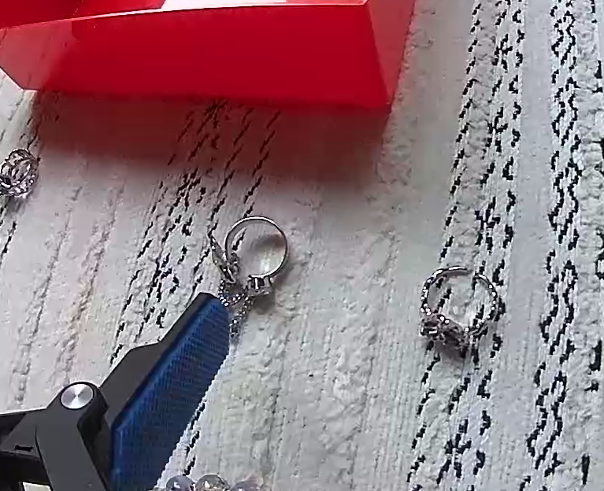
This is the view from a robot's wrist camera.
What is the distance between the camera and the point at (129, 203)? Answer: 181 mm.
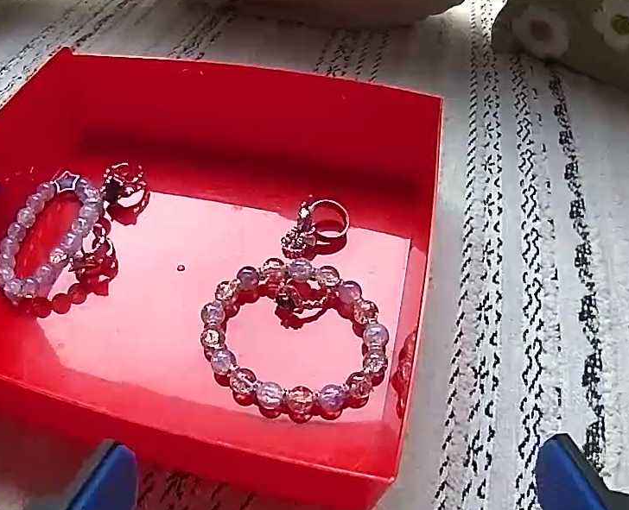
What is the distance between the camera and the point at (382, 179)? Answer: 268 mm.
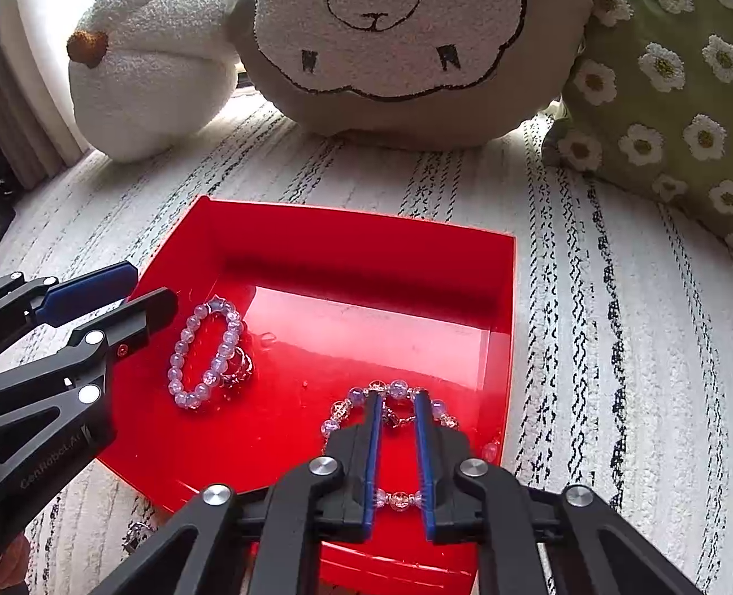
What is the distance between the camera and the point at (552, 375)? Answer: 181 mm.
